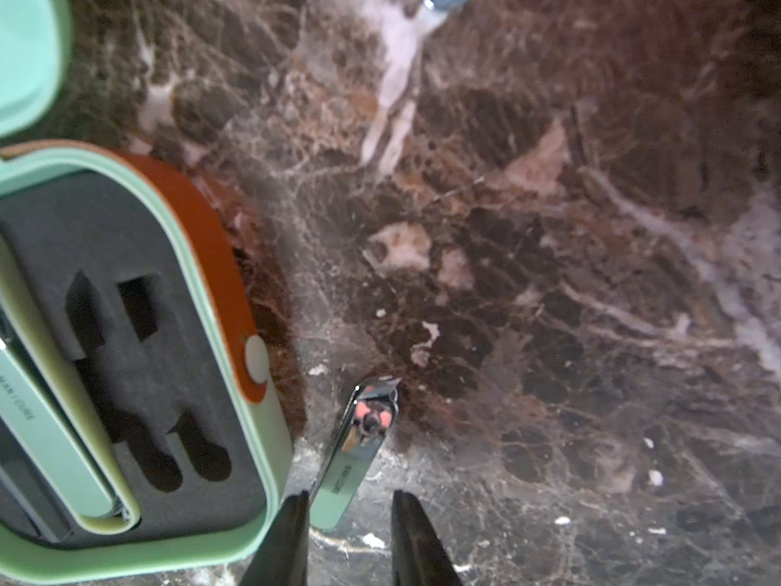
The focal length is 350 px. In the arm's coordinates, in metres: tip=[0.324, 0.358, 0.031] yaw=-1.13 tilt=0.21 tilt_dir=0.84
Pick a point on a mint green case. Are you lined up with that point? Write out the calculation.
Mint green case: pixel (124, 560)
Going straight down, the gripper lands at: (351, 487)
Gap right in the picture: about -0.072 m
Gap up in the picture: about -0.027 m
Picture right, in the arm's axes = (cos(yaw), sin(yaw)) = (cos(-1.13), sin(-1.13)) = (0.427, -0.904)
Picture up, in the arm's axes = (-sin(yaw), cos(yaw)) = (0.904, 0.427)
Move = gap right * picture right + gap up * picture up = -0.072 * (0.427, -0.904) + (-0.027) * (0.904, 0.427) = (-0.055, 0.054) m
Goal = tip + move = (0.324, 0.358) + (-0.055, 0.054) = (0.269, 0.412) m
Length of the move = sqrt((-0.055)^2 + 0.054^2) = 0.077 m
Lined up (within 0.02 m)? 0.077 >= 0.02, so no
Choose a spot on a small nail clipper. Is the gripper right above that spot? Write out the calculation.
Small nail clipper: pixel (354, 453)
Going straight down, the gripper lands at: (351, 487)
Gap right in the picture: about 0.001 m
Gap up in the picture: about 0.012 m
Picture right, in the arm's axes = (cos(yaw), sin(yaw)) = (cos(-1.13), sin(-1.13)) = (0.427, -0.904)
Picture up, in the arm's axes = (-sin(yaw), cos(yaw)) = (0.904, 0.427)
Move = gap right * picture right + gap up * picture up = 0.001 * (0.427, -0.904) + 0.012 * (0.904, 0.427) = (0.011, 0.004) m
Goal = tip + move = (0.324, 0.358) + (0.011, 0.004) = (0.335, 0.362) m
Length of the move = sqrt(0.011^2 + 0.004^2) = 0.012 m
Lined up (within 0.02 m)? 0.012 < 0.02, so yes
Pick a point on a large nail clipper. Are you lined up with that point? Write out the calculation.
Large nail clipper: pixel (32, 421)
Going straight down, the gripper lands at: (351, 487)
Gap right in the picture: about -0.086 m
Gap up in the picture: about 0.023 m
Picture right, in the arm's axes = (cos(yaw), sin(yaw)) = (cos(-1.13), sin(-1.13)) = (0.427, -0.904)
Picture up, in the arm's axes = (-sin(yaw), cos(yaw)) = (0.904, 0.427)
Move = gap right * picture right + gap up * picture up = -0.086 * (0.427, -0.904) + 0.023 * (0.904, 0.427) = (-0.016, 0.088) m
Goal = tip + move = (0.324, 0.358) + (-0.016, 0.088) = (0.308, 0.446) m
Length of the move = sqrt((-0.016)^2 + 0.088^2) = 0.089 m
Lined up (within 0.02 m)? 0.089 >= 0.02, so no
